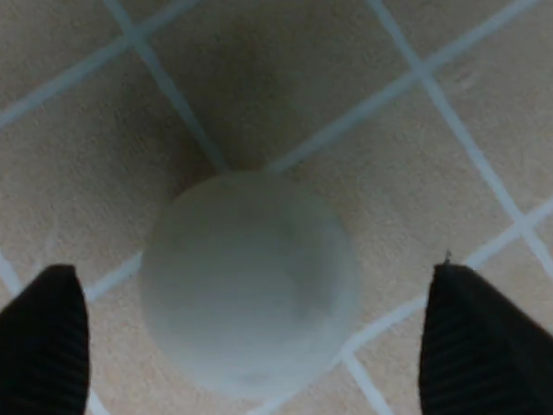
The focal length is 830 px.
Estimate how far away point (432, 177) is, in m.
0.177
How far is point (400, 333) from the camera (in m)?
0.175
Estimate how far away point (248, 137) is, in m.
0.174
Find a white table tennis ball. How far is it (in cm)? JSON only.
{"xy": [248, 267], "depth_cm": 13.6}
